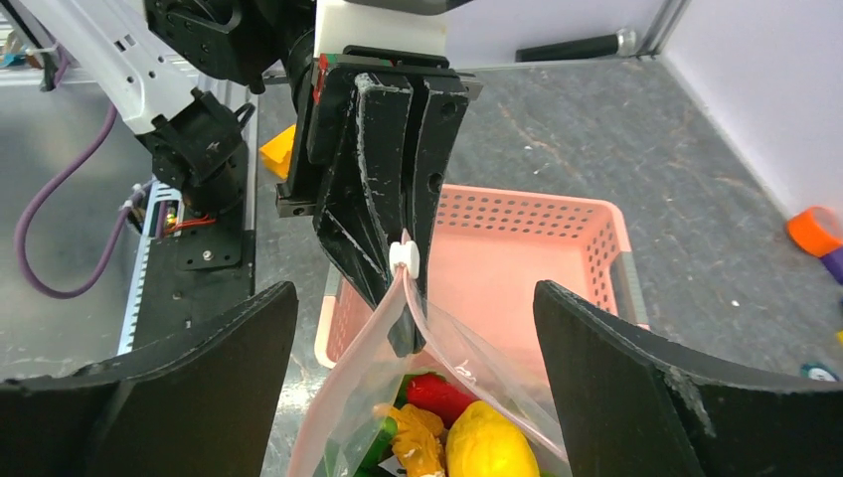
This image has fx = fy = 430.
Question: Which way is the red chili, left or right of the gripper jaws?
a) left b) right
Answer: b

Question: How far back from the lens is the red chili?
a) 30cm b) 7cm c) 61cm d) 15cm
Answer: a

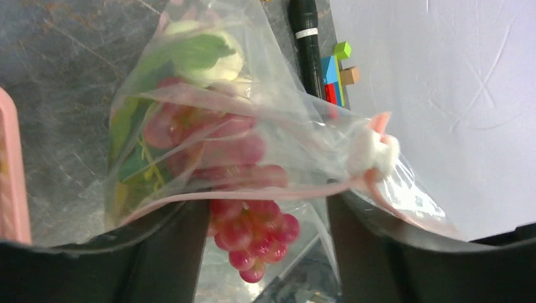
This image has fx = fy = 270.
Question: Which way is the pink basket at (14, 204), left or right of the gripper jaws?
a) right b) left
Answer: b

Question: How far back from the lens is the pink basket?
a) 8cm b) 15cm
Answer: b

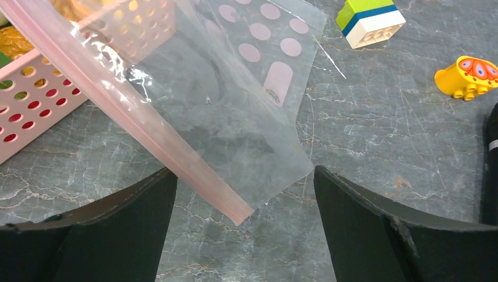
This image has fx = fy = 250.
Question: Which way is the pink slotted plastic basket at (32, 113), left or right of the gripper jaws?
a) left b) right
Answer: a

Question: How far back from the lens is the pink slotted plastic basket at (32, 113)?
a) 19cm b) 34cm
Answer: a

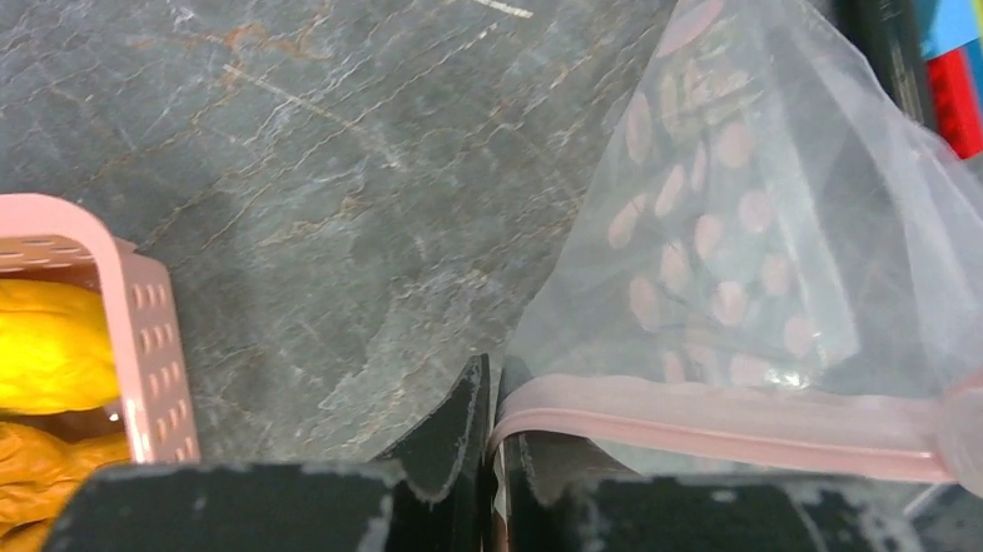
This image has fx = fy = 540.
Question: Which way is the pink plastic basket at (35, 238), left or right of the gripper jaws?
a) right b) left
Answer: b

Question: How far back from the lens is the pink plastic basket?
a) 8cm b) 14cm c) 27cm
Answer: b

